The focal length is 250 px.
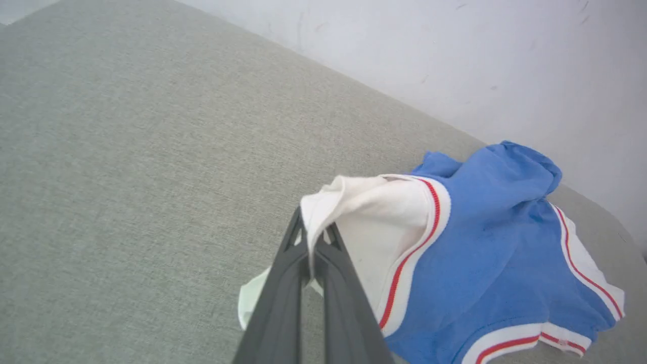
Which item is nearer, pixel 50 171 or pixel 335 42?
pixel 50 171

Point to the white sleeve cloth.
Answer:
[373,213]

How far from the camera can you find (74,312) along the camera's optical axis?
0.465ft

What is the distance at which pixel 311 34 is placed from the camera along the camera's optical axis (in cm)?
47.7

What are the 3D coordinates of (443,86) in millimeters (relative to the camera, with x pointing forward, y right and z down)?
(500, 242, -183)

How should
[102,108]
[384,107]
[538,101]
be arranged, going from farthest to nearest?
[538,101], [384,107], [102,108]

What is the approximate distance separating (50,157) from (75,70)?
10.4cm

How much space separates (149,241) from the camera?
17.0 cm

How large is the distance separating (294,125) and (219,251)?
0.15 metres

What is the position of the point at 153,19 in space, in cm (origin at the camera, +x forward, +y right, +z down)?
(30.6, -21.4, -19.9)

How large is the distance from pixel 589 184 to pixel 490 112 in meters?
0.37

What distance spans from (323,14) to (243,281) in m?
0.46

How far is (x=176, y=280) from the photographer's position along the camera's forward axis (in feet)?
0.54

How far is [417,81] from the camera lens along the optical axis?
0.50 meters

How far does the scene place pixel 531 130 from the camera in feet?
1.73

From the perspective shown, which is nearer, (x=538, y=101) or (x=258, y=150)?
(x=258, y=150)

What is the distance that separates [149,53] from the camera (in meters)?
0.27

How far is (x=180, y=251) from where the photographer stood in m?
0.17
